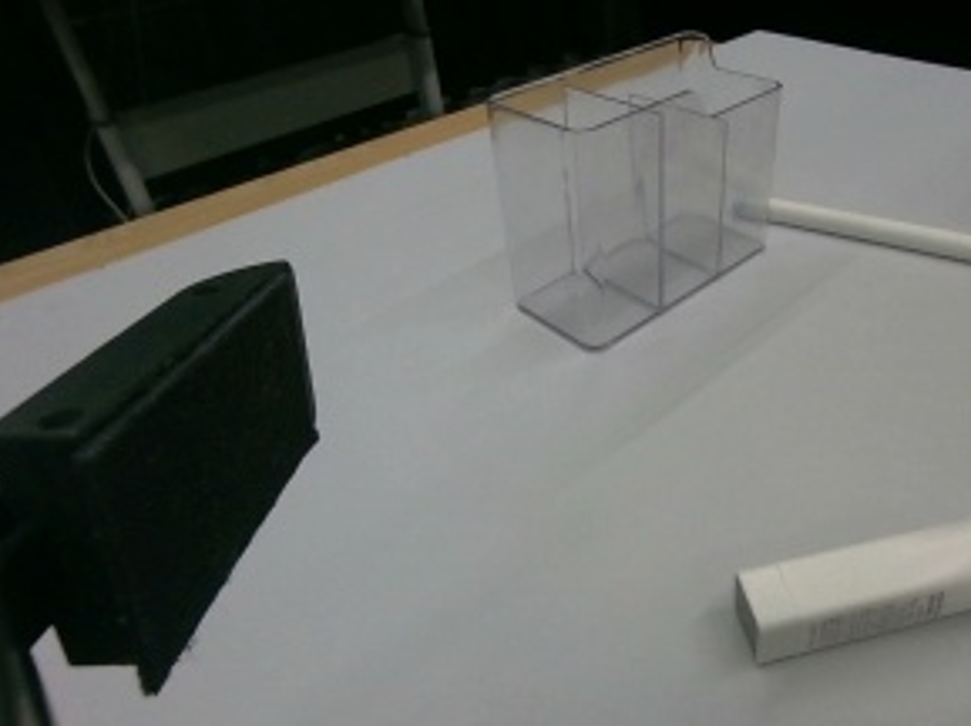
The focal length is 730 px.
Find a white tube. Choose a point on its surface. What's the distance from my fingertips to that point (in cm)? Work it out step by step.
Where the fingertips would meet: pixel (659, 336), depth ~ 11.2 cm
White tube: pixel (818, 599), depth ~ 19.7 cm
Forward = object depth - fingertip depth = 19.7 - 11.2 = 8.5 cm
Right of the fingertips ~ 5.1 cm
Down from the fingertips ~ 7.3 cm
Straight-line distance = sqrt(forward**2 + right**2 + down**2) = sqrt(8.5**2 + 5.1**2 + 7.3**2) = 12.3 cm
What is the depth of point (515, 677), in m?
0.207
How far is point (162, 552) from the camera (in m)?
0.065
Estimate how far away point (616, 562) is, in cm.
23.6
